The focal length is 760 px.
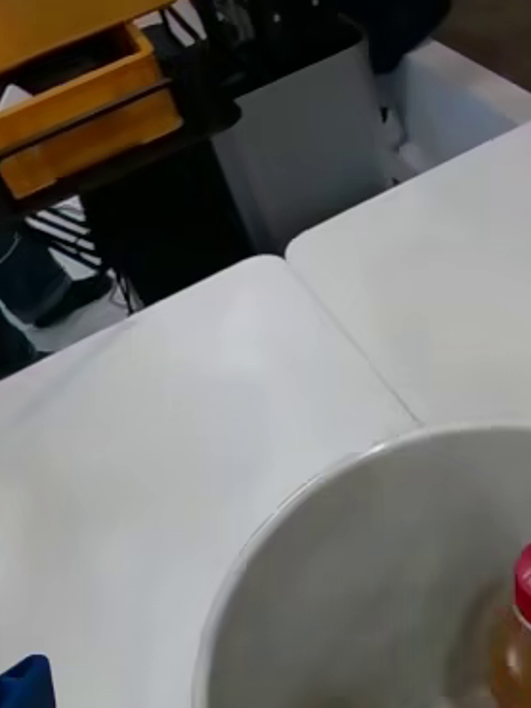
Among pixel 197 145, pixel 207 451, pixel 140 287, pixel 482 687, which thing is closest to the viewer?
pixel 482 687

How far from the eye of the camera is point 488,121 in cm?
197.2

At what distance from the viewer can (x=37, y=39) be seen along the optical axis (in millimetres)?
1166

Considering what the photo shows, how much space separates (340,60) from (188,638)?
1.061m

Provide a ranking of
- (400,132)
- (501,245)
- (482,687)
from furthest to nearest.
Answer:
(400,132)
(501,245)
(482,687)

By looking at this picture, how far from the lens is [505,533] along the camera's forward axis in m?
0.336

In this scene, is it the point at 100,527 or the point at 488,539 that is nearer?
the point at 488,539

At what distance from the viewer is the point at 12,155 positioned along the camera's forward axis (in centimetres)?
108.9

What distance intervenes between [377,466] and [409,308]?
0.421 meters

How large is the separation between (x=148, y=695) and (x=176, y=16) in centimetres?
105.9

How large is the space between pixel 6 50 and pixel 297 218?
21.44 inches

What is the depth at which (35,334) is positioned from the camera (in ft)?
7.179

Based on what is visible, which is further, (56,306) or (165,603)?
(56,306)

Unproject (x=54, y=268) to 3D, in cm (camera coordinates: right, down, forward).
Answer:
(-56.2, -22.2, 211.7)

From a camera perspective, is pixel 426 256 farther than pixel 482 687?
Yes

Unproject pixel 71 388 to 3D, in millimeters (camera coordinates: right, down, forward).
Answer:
(-195, 37, 781)

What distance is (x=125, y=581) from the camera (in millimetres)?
584

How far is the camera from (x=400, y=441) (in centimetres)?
31.3

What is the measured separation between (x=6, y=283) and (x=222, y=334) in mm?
1425

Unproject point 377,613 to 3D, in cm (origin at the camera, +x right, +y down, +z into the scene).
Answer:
(5.3, 12.5, 34.6)

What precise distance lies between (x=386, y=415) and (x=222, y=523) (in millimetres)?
163

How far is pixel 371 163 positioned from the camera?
144.1 cm

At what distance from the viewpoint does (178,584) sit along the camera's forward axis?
1.858 feet
